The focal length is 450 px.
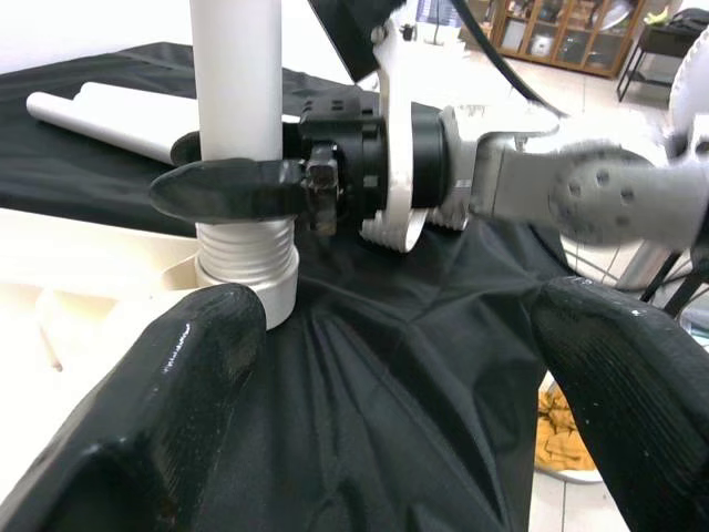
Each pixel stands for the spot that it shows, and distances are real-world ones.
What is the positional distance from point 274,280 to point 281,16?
0.399 ft

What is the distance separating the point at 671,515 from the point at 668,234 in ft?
0.566

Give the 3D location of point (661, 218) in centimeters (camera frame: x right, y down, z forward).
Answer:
(13.0, -2.1, 19.4)

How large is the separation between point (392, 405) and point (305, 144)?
0.131 metres

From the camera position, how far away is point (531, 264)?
1.141 ft

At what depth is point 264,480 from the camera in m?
0.184

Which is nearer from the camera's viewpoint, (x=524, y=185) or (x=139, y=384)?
(x=139, y=384)

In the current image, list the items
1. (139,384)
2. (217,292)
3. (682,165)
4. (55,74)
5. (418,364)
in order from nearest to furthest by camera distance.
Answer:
(139,384), (217,292), (682,165), (418,364), (55,74)

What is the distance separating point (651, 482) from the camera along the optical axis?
0.064 meters

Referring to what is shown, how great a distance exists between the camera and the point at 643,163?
0.190 m

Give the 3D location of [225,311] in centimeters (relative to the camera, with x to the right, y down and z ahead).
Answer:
(-2.5, 0.8, 8.3)

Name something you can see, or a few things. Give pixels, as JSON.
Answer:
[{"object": "wooden glass-fronted cabinet", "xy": [554, 39]}]

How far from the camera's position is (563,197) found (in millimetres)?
204

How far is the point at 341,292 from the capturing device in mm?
287

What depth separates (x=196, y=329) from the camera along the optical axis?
0.072 meters

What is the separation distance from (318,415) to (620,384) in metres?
0.161

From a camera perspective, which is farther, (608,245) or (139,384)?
(608,245)

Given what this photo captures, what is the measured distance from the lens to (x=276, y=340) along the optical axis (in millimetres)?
246
